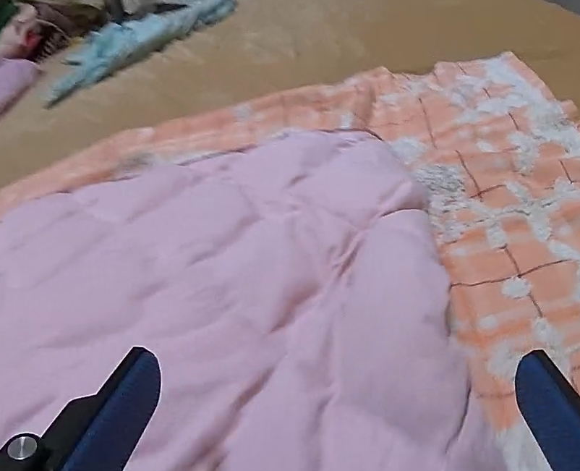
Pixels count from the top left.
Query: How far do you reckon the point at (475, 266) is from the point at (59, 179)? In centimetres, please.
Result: I'd say 52.6 cm.
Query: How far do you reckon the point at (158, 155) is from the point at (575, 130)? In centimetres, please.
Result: I'd say 42.9 cm.
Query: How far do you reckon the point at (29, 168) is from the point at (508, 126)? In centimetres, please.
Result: I'd say 68.5 cm.
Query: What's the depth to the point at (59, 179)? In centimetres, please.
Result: It's roughly 54.4 cm from the lens.
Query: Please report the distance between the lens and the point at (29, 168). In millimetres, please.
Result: That's 635 mm.
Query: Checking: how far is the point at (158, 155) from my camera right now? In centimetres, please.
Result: Around 48.2 cm.
